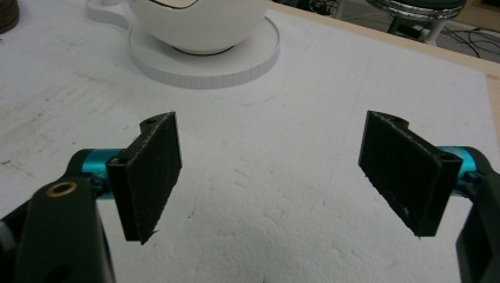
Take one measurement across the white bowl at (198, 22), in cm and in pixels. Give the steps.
True size ≈ 10.1 cm
Edge pixels: (143, 27), (255, 27)
Size in the image = 255 − 143 = 112 px
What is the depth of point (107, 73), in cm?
24.9
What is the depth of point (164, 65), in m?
0.243
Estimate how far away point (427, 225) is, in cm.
7.8
